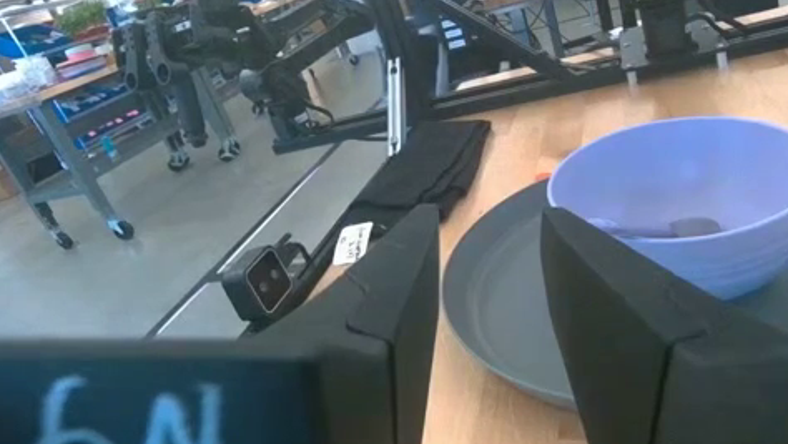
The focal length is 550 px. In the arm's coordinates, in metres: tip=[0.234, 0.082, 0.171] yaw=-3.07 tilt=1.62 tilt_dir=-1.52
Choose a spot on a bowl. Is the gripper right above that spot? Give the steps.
Bowl: at (689, 198)
Going straight down, the gripper lands: below the image
Offset right in the image ~ 0.128 m
Offset up in the image ~ 0.257 m
Image right, in the arm's axes = (cos(yaw), sin(yaw)) = (cos(-3.07), sin(-3.07)) = (-0.997, -0.072)
Image up, in the arm's axes = (-sin(yaw), cos(yaw)) = (0.072, -0.997)
Move = offset right * image right + offset up * image up = 0.128 * (-0.997, -0.072) + 0.257 * (0.072, -0.997) = (-0.109, -0.265) m
New position = tip + move = (0.234, 0.082) + (-0.109, -0.265) = (0.125, -0.183) m
Length of the move = sqrt((-0.109)**2 + (-0.265)**2) = 0.287 m
Lined up (within 0.02 m)? 0.287 >= 0.02, so no
